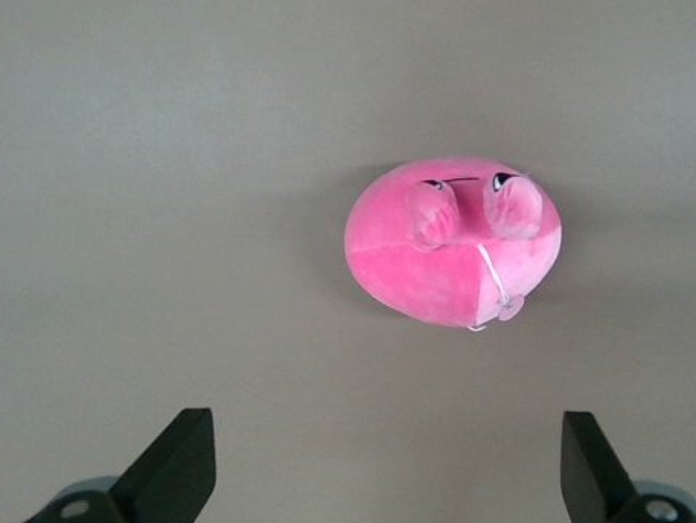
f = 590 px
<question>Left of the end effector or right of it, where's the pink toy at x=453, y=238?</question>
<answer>Right</answer>
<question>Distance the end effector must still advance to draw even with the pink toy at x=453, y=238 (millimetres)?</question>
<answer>About 273 mm</answer>
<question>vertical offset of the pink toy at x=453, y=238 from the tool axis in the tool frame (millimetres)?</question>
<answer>27 mm up</answer>
